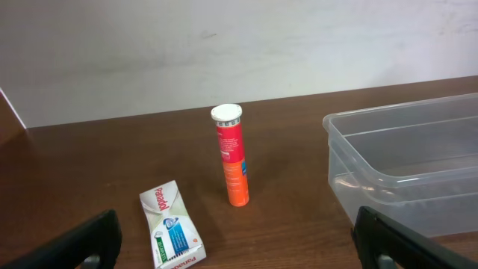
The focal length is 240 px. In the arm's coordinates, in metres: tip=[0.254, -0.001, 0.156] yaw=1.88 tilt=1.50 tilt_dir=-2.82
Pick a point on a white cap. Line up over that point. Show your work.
White cap: at (226, 112)
Going straight down, the gripper lands: below the picture
Error right in the picture ≈ -0.018 m
Error up in the picture ≈ 0.179 m
Picture right, in the arm's axes = (cos(yaw), sin(yaw)) = (cos(1.88), sin(1.88)) = (-0.304, 0.953)
Picture up, in the arm's axes = (-sin(yaw), cos(yaw)) = (-0.953, -0.304)
Move = error right × picture right + error up × picture up = -0.018 × (-0.304, 0.953) + 0.179 × (-0.953, -0.304) = (-0.165, -0.072) m
Goal = tip + move = (0.254, -0.001) + (-0.165, -0.072) = (0.089, -0.073) m
Distance to move = √((-0.165)² + (-0.072)²) = 0.180 m
Lined up already (within 0.02 m)? 0.180 ≥ 0.02, so no
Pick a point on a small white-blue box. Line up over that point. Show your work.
Small white-blue box: at (172, 227)
Going straight down, the gripper lands: below the picture
Error right in the picture ≈ -0.088 m
Error up in the picture ≈ 0.113 m
Picture right, in the arm's axes = (cos(yaw), sin(yaw)) = (cos(1.88), sin(1.88)) = (-0.304, 0.953)
Picture up, in the arm's axes = (-sin(yaw), cos(yaw)) = (-0.953, -0.304)
Move = error right × picture right + error up × picture up = -0.088 × (-0.304, 0.953) + 0.113 × (-0.953, -0.304) = (-0.081, -0.118) m
Goal = tip + move = (0.254, -0.001) + (-0.081, -0.118) = (0.173, -0.119) m
Distance to move = √((-0.081)² + (-0.118)²) = 0.143 m
Lined up already (within 0.02 m)? 0.143 ≥ 0.02, so no
